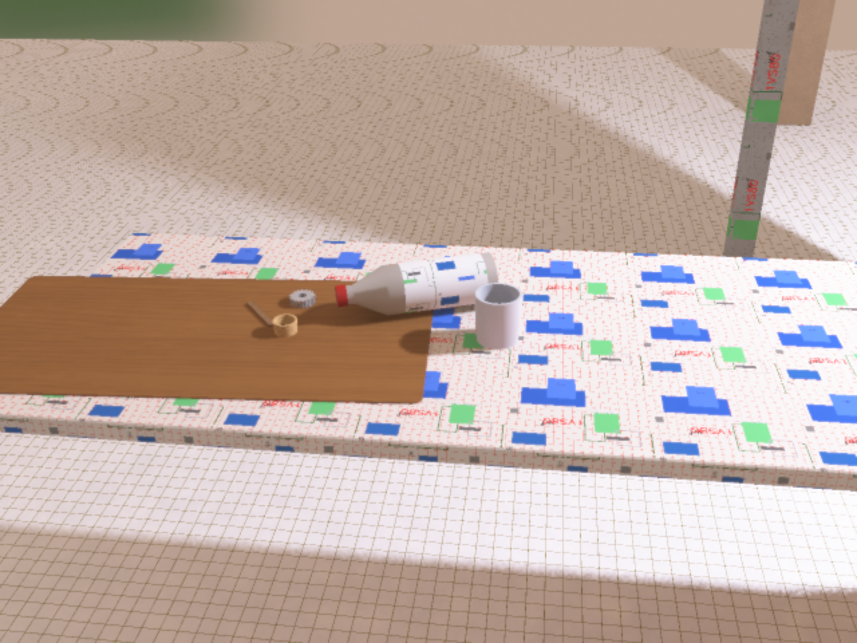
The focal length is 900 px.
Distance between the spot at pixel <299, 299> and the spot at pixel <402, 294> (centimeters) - 16 cm
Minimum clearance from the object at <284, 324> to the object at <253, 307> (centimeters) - 1 cm
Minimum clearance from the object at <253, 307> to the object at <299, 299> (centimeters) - 4 cm
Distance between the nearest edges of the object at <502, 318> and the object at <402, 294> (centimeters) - 4 cm
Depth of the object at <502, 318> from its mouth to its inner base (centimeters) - 6 cm
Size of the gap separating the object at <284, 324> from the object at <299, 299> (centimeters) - 5 cm
